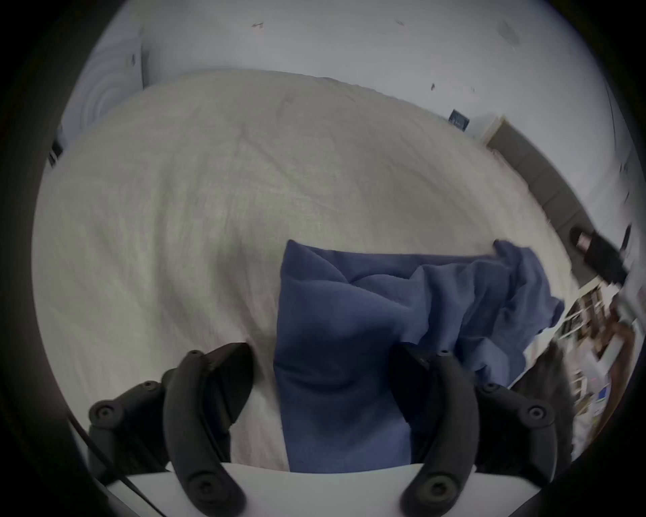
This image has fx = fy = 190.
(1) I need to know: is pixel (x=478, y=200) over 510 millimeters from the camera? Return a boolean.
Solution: False
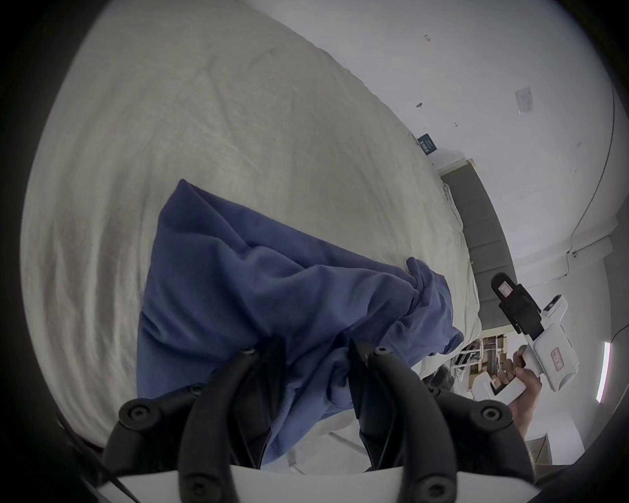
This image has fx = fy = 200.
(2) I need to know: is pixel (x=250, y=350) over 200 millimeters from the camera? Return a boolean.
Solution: False
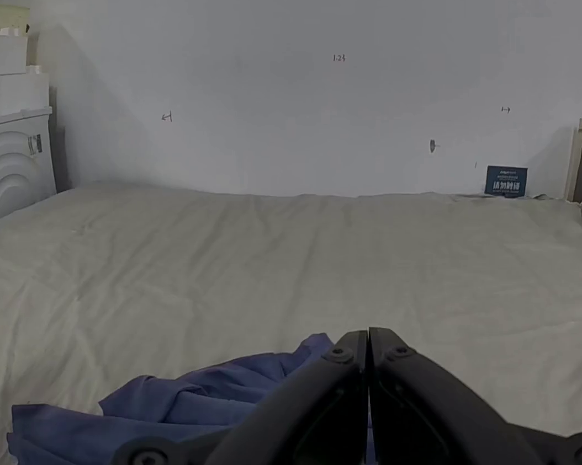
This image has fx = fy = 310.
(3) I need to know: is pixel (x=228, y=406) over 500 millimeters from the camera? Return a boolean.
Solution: False
